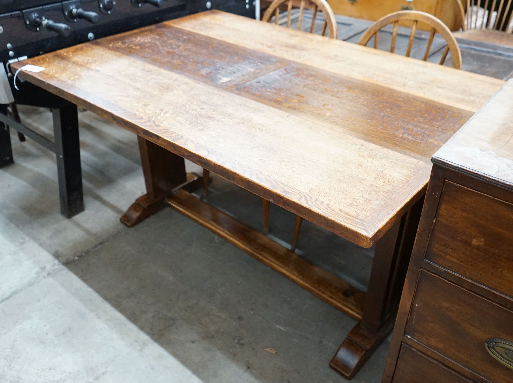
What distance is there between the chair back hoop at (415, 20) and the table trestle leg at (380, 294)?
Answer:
1.03 m
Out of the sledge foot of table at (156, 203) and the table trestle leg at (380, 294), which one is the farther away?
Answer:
The sledge foot of table
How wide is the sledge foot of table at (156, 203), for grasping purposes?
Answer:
0.07 m
